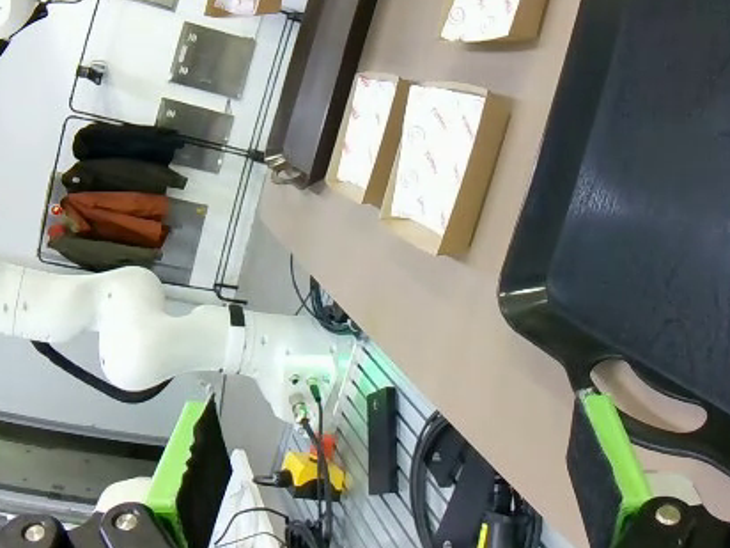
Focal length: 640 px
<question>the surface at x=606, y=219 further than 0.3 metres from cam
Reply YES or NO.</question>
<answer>YES</answer>
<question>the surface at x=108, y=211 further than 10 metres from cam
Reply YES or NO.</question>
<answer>NO</answer>
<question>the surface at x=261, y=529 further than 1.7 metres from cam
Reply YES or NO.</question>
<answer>NO</answer>
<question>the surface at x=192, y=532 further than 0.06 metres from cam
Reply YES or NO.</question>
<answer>YES</answer>
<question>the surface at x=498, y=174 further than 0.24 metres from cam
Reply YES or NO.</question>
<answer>YES</answer>
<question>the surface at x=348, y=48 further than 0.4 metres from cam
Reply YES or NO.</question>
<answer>YES</answer>
